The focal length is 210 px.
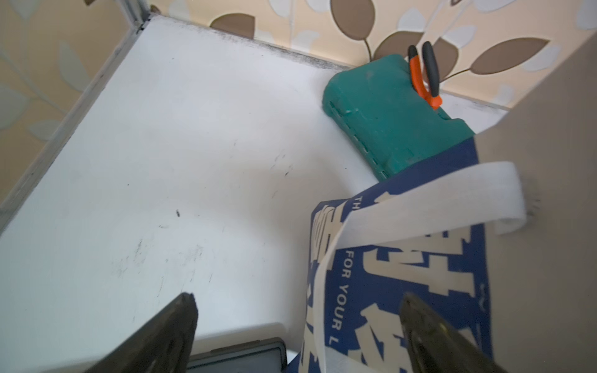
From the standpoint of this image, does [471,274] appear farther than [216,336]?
No

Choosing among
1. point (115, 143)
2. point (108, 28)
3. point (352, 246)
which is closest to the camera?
point (352, 246)

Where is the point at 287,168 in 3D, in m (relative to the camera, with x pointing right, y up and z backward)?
(-0.017, 0.026, -0.335)

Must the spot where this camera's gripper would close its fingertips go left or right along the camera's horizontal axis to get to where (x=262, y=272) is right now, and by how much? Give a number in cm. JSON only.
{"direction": "left", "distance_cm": 4.6}

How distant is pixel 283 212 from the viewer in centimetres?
30.6

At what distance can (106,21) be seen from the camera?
36.8 cm

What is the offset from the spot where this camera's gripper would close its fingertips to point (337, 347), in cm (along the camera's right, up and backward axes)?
(2.6, -5.0, -4.2)

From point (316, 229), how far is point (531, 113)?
16.9 centimetres

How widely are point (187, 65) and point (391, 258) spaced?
17.21 inches

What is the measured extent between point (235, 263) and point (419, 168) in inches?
9.17

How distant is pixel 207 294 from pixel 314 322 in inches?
6.33

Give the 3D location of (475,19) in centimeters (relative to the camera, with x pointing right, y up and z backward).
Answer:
(32.5, 28.6, -38.1)

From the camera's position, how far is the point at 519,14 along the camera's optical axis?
14.44 inches

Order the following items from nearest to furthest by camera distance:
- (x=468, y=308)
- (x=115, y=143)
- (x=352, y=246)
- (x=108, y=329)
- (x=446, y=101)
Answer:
(x=468, y=308)
(x=352, y=246)
(x=108, y=329)
(x=115, y=143)
(x=446, y=101)

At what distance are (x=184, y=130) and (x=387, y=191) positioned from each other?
0.313 metres

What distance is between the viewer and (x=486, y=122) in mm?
462

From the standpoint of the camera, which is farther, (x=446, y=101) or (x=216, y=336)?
(x=446, y=101)

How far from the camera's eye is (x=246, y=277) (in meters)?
0.266

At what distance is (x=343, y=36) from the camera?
1.425ft

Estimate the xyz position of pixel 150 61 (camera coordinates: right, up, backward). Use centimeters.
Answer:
(-26.2, 20.7, -37.0)

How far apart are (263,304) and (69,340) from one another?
0.199 m

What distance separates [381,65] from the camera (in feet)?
1.259

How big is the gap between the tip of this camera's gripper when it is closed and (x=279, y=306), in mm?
189

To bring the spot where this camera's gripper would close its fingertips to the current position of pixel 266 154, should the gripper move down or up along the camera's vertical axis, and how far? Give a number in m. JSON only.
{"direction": "up", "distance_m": 0.099}

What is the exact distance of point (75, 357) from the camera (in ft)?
0.695

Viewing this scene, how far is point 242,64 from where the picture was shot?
404mm

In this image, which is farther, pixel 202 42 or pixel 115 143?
pixel 202 42
